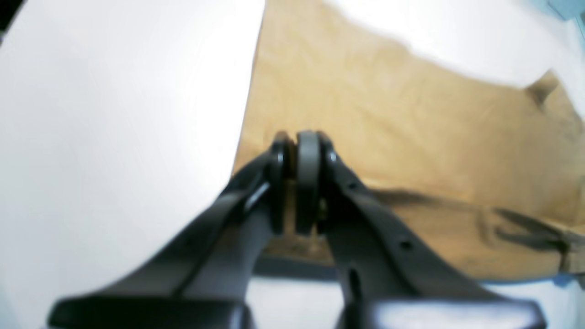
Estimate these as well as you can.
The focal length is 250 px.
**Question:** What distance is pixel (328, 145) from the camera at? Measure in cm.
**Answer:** 10.3cm

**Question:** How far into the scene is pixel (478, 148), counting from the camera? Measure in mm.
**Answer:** 310mm

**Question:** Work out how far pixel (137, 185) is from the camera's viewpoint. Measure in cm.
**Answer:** 18.4cm

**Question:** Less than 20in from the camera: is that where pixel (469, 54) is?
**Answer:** yes

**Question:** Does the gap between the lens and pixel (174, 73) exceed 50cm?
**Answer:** no

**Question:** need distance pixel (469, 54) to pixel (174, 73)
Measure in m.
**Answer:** 0.381m

